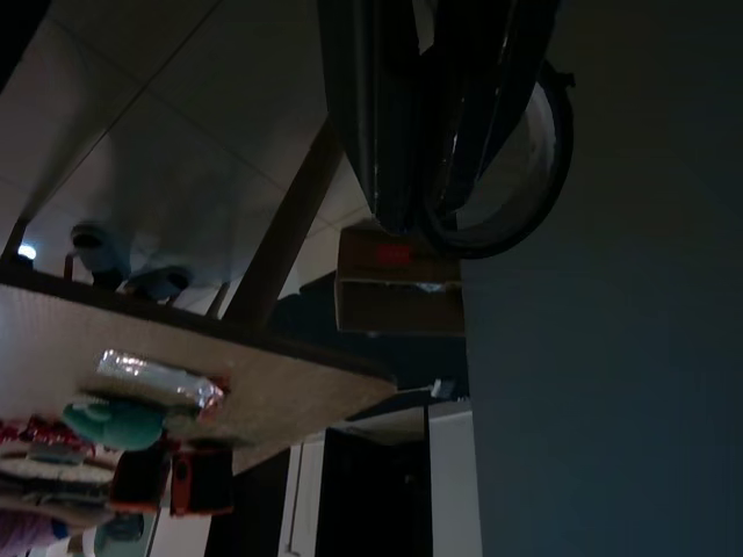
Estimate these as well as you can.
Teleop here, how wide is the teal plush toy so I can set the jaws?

Approx. 4.7 cm.

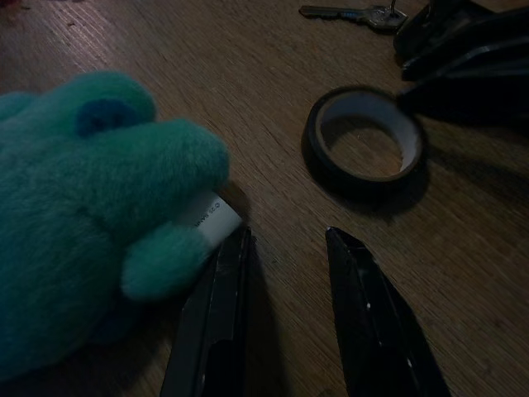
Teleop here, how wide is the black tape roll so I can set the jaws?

Approx. 4.6 cm.

